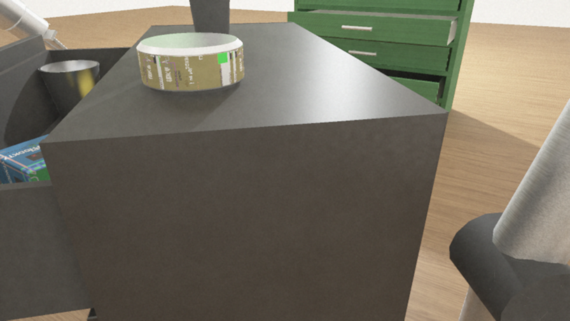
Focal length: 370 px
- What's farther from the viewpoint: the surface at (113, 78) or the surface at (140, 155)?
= surface at (113, 78)
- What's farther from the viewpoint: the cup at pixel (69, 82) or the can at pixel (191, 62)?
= cup
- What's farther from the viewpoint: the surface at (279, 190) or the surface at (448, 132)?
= surface at (448, 132)
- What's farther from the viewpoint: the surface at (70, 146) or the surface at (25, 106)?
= surface at (25, 106)
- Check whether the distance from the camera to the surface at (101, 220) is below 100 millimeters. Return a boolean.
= false
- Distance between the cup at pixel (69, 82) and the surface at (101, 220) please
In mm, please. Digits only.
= 412
